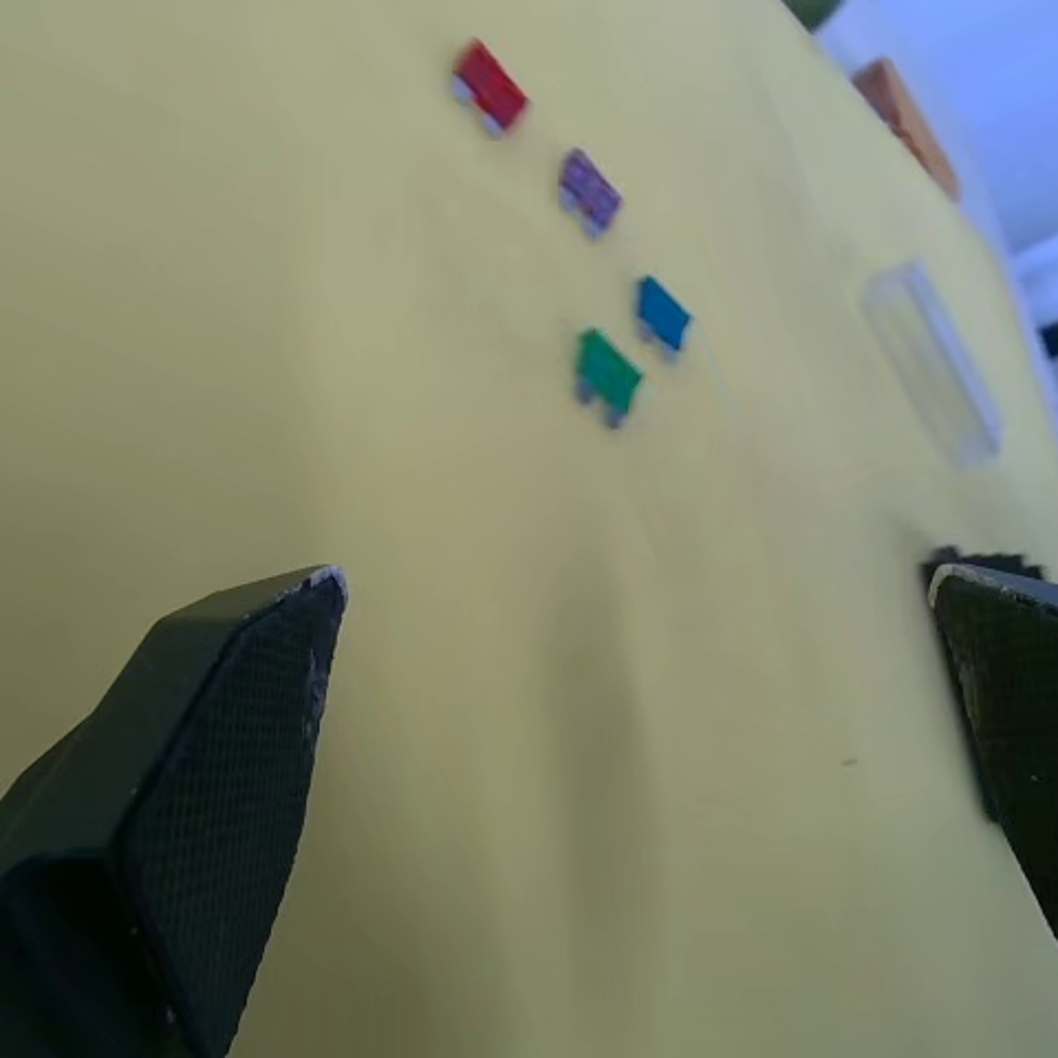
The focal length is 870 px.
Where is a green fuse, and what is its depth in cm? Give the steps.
Position in the image: (609, 375)
Edges: (578, 353), (630, 405)
Size in pixels = √((630 - 578)² + (405 - 353)²) = 74 px
Real size ≈ 1.9 cm
Depth = focal length · real size / size in pixels = 870 · 1.9 / 74 = 22.3 cm
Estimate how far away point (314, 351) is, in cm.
14.5
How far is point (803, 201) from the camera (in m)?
0.38
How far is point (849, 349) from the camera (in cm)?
35.5
